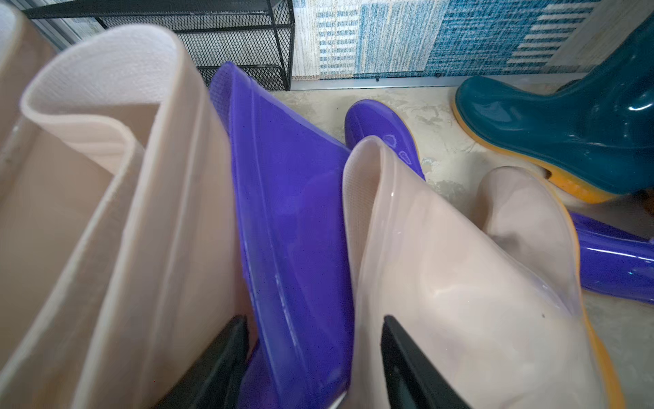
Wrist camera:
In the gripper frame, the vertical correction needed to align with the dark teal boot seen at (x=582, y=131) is 3.2 cm up.
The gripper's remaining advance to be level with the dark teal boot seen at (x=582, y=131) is 21.4 cm.
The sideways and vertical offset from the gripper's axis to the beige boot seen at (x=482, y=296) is 11.5 cm to the right and 4.0 cm down.
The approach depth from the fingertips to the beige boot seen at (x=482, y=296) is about 5.0 cm.
